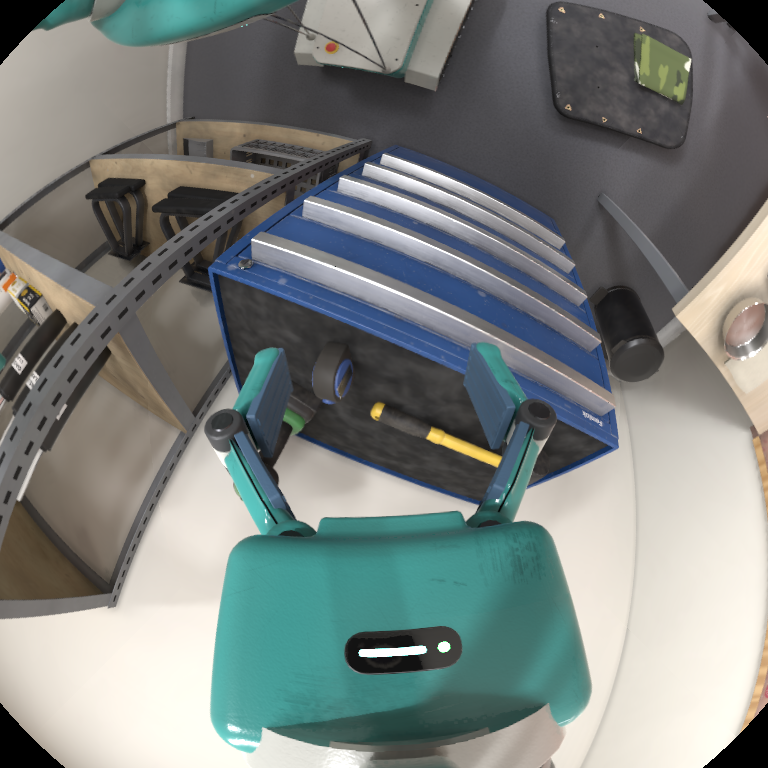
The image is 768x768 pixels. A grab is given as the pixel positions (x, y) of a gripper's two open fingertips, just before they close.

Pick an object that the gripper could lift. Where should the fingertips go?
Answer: [[306, 364], [359, 381]]

